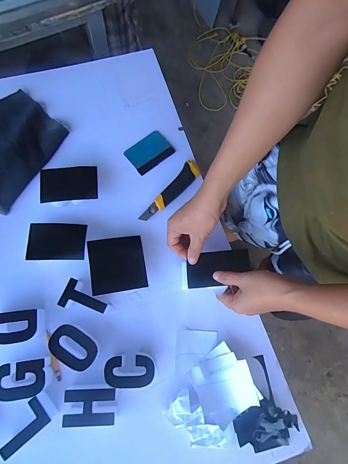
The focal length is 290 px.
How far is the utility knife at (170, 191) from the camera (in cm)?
61.5
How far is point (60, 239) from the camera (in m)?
0.545
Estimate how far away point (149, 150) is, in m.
0.648
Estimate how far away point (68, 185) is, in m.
0.574
